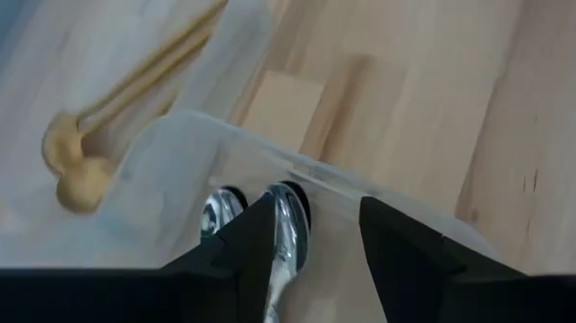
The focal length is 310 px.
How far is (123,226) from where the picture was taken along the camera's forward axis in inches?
7.91

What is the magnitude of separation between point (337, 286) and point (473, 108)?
122mm

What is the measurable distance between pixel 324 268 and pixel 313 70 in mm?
119

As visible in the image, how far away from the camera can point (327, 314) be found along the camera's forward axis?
16.2 centimetres

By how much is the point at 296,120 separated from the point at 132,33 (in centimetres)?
15.1

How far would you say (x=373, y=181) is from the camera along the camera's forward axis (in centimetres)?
17.2

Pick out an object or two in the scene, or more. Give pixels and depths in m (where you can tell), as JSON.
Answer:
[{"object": "silver spoons", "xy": [278, 219]}, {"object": "clear container", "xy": [302, 172]}, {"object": "gold spoons", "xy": [77, 167], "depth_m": 0.200}]

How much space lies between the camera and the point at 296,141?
18.7cm

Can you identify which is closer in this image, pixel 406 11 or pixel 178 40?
pixel 406 11

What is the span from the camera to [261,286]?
0.273 ft

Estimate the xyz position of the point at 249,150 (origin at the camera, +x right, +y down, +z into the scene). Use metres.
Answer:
(-0.024, -0.007, 0.193)

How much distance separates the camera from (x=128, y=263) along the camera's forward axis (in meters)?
0.19

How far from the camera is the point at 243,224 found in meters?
0.08

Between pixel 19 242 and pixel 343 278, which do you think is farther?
pixel 19 242

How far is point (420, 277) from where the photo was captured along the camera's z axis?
0.219 feet

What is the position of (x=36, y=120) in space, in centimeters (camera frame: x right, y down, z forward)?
(-19.2, -3.1, 23.9)

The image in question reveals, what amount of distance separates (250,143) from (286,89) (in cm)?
4.1

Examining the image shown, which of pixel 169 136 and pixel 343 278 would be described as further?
pixel 169 136
